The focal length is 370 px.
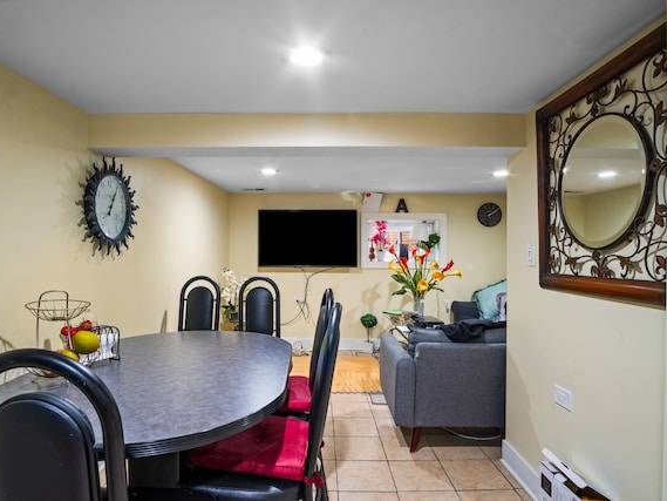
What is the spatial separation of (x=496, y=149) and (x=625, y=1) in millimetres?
1038

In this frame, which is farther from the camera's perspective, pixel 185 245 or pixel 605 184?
pixel 185 245

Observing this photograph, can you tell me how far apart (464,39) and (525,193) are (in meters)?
1.12

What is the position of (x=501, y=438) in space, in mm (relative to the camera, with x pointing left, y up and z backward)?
(-1230, -1379, -2727)

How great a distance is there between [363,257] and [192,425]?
4327 millimetres

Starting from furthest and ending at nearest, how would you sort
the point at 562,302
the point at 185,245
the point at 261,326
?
the point at 185,245, the point at 261,326, the point at 562,302

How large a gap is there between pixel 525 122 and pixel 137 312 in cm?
299

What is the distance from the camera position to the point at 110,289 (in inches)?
95.7

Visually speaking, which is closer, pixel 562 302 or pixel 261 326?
pixel 562 302

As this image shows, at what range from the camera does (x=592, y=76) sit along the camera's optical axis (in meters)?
1.66

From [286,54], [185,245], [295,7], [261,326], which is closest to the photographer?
[295,7]

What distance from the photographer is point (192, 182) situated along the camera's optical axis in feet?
12.5

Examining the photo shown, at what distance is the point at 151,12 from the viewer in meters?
1.27

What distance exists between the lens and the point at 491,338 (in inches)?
102

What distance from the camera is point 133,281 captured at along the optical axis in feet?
8.85

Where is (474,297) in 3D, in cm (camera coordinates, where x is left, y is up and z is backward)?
(-197, -66, -519)

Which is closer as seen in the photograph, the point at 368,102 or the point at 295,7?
the point at 295,7

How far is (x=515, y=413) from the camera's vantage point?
2.32 meters

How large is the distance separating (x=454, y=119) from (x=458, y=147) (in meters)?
0.17

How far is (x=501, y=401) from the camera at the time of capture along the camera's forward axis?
8.21 ft

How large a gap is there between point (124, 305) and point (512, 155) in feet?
9.38

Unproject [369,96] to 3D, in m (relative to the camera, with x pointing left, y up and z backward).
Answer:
(-0.19, 0.83, -1.98)

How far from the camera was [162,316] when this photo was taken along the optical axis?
3.16m
